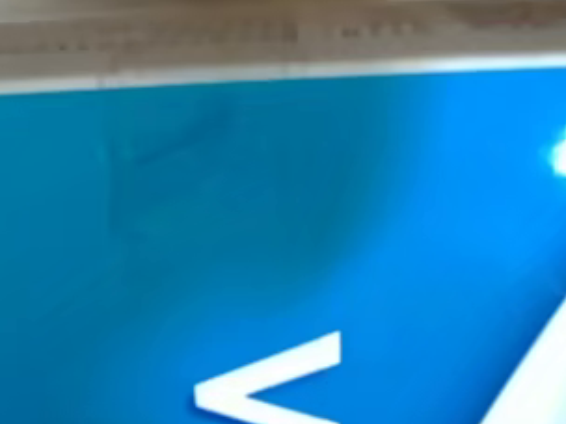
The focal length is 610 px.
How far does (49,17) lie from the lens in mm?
138

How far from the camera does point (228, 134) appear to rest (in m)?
0.041

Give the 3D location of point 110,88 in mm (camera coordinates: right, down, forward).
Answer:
(-12, -8, 41)

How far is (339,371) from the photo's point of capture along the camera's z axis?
0.048 meters

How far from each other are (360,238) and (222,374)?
0.052ft

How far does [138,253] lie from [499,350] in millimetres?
29

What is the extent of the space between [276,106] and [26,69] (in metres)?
0.018

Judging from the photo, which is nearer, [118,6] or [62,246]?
[62,246]

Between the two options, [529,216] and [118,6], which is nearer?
[529,216]

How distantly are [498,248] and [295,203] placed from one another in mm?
15

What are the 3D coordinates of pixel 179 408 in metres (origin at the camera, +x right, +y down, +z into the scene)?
(-0.009, 0.016, 0.049)

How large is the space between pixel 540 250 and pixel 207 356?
2.6 cm

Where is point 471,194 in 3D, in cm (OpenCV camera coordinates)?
(1.3, -0.1, 4.3)

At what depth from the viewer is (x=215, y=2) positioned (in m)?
0.134

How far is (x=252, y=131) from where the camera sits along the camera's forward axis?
4.1 centimetres

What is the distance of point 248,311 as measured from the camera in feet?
0.151

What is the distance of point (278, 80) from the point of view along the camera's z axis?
40mm

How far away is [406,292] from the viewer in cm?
4.6

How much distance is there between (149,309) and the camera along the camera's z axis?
46 mm

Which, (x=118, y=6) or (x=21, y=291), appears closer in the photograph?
(x=21, y=291)
